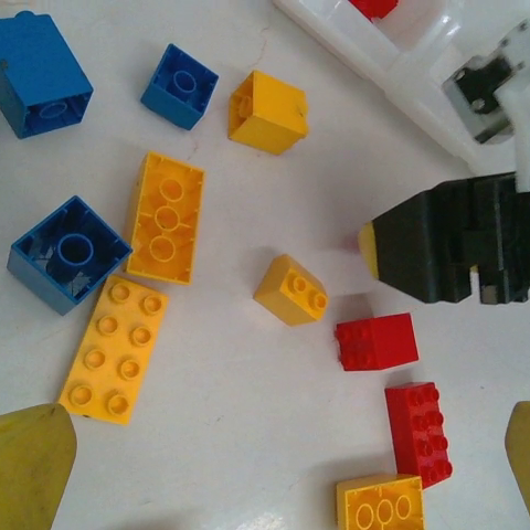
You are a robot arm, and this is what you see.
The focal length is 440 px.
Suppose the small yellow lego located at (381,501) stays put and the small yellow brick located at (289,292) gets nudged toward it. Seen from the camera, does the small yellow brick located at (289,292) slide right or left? right
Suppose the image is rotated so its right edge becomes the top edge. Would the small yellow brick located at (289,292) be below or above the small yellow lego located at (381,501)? below
